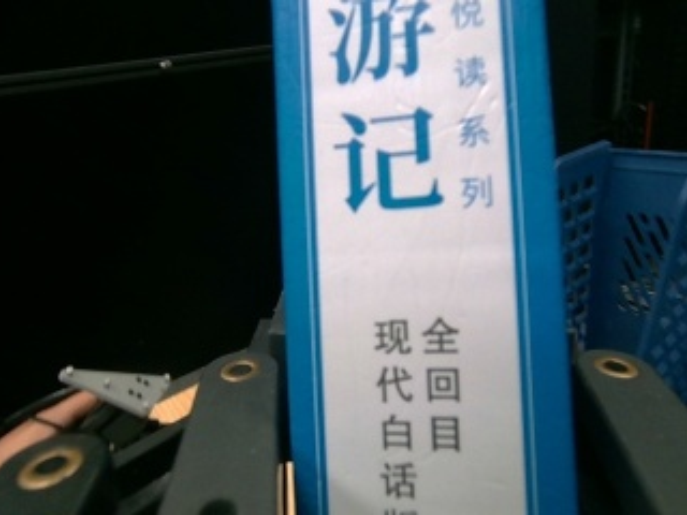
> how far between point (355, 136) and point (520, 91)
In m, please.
0.023 meters
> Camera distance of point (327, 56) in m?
0.067 meters
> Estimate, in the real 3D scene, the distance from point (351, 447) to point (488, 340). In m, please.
0.025 meters
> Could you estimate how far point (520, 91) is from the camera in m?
0.062 meters
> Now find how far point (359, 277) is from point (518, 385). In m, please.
0.026 meters
